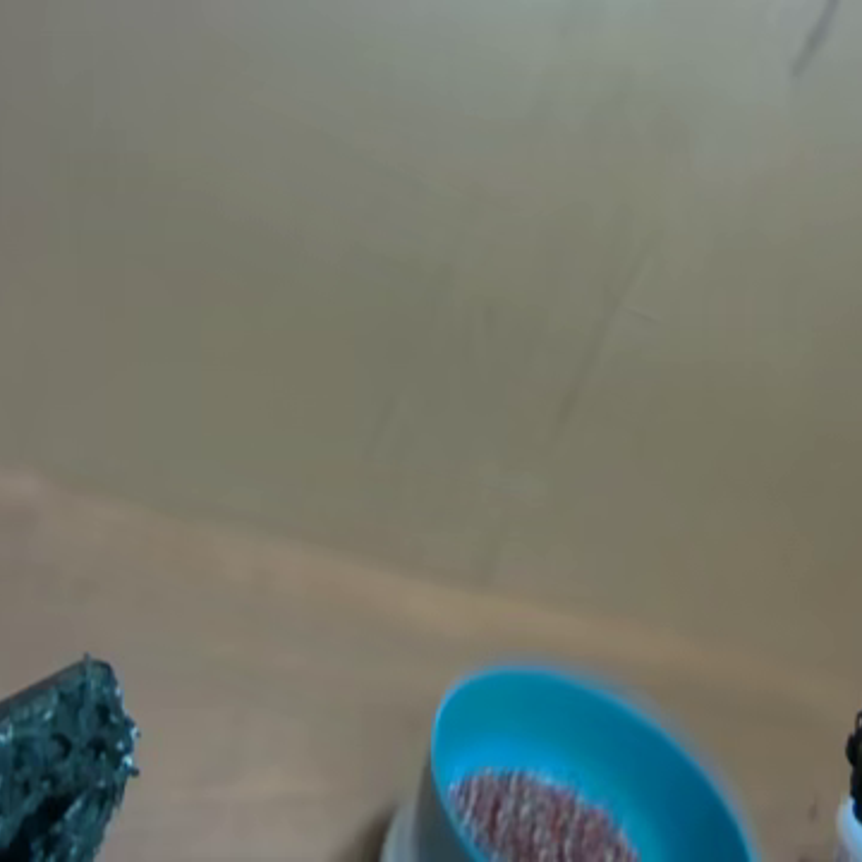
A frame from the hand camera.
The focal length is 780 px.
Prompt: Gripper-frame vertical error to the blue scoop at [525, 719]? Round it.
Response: Down: 10 in.

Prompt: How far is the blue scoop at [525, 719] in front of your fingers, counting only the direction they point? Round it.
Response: Roughly 10 in.

